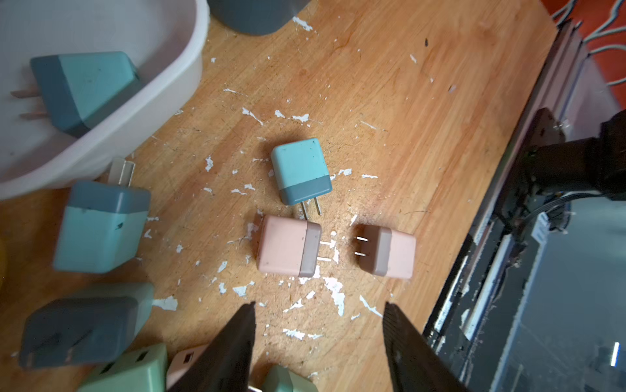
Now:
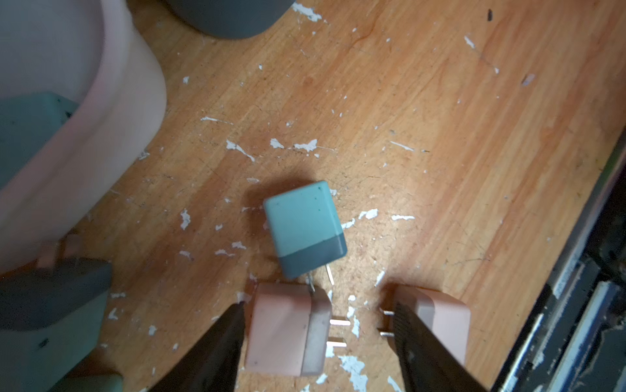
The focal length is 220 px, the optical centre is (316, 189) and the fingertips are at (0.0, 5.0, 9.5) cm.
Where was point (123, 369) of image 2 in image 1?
[154, 279]
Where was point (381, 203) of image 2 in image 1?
[354, 165]
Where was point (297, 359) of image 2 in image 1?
[297, 262]
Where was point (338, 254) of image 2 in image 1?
[326, 190]
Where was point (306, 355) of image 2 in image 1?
[303, 259]
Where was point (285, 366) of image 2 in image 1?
[288, 266]
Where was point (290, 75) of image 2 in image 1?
[290, 66]
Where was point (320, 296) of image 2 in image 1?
[313, 222]
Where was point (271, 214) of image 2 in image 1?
[278, 156]
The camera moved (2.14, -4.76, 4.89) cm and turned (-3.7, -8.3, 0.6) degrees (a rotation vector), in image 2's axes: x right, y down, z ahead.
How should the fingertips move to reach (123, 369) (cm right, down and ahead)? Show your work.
Same point in image 1: (154, 279)
Lens distortion: small
Corrected for the turn = (154, 279) rotated by (3.7, 8.3, -0.6) degrees = (202, 257)
Shift in y = 257 − 369 = -112 px
Pixels from centre = 257 − 189 = 68 px
Depth = (focal length × move down − pixels from centre × move ahead) ÷ shift = (220 × (-4.76) − 68 × 4.89) ÷ (-112) = (-1047.2 − 332.52) ÷ (-112) = -1379.72 ÷ (-112) = 12.3 cm
Right of the camera ≈ -10.9 cm
Down from the camera ≈ 9.4 cm
Offset = (right, down, depth) − fingertips = (-10.9, 9.4, 12.3) − (0.0, 5.0, 9.5) = (-10.9, 4.4, 2.8) cm
Between the fingers? no
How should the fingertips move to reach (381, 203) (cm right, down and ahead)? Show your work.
Same point in image 1: (354, 165)
Lens distortion: small
Corrected for the turn = (354, 165) rotated by (3.7, 8.3, -0.6) degrees = (388, 149)
Shift in y = 149 − 203 = -54 px
Pixels from centre = 149 − 189 = -40 px
Depth = (focal length × move down − pixels from centre × move ahead) ÷ shift = (220 × (-4.76) − (-40) × 4.89) ÷ (-54) = (-1047.2 − (-195.6)) ÷ (-54) = -851.6 ÷ (-54) = 15.8 cm
Right of the camera = (x − centre x) × depth ÷ focal length = (381 − 316) × 15.8 ÷ 220 = 4.7 cm
Down from the camera = (y − centre y) × depth ÷ focal length = (203 − 189) × 15.8 ÷ 220 = 1.0 cm
Offset = (right, down, depth) − fingertips = (4.7, 1.0, 15.8) − (0.0, 5.0, 9.5) = (4.7, -4.0, 6.3) cm
Between the fingers? no
